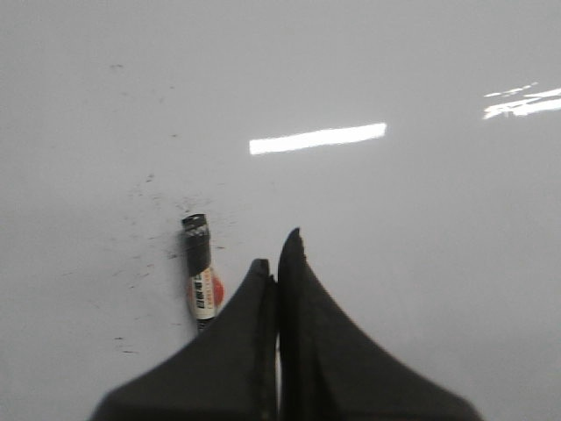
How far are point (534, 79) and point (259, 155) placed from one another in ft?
0.836

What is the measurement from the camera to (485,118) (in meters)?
0.385

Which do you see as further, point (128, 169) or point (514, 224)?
point (514, 224)

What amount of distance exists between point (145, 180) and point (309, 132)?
0.142m

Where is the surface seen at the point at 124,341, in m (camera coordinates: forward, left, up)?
(0.359, 0.129, -0.125)

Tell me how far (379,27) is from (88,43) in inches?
9.30

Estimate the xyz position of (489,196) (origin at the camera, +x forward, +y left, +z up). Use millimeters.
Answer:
(392, -189, -4)

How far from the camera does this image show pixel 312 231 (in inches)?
14.66

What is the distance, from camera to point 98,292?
13.93 inches

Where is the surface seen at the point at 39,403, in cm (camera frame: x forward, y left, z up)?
(35.7, 19.9, -17.6)

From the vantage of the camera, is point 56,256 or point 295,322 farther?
point 56,256

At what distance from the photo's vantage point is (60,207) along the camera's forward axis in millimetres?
346

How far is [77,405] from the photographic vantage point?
0.359 meters

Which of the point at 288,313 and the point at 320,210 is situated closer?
the point at 288,313

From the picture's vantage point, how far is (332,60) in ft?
1.192

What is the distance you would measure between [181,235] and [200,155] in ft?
0.224

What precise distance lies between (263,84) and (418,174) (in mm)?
157

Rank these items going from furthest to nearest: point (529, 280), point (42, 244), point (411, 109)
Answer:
point (529, 280), point (411, 109), point (42, 244)

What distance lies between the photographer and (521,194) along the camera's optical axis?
15.58 inches

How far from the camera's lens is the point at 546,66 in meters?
0.386

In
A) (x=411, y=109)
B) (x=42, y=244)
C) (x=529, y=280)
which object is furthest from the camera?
(x=529, y=280)

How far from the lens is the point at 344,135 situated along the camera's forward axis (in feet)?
1.216

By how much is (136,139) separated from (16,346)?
0.195m
